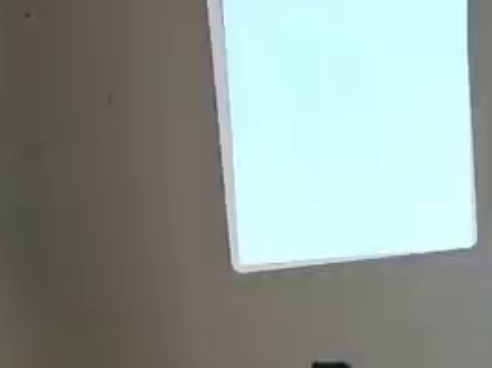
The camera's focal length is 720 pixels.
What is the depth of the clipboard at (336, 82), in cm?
62.0
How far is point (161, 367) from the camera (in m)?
0.642
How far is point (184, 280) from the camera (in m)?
0.633
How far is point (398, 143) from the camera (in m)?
0.620
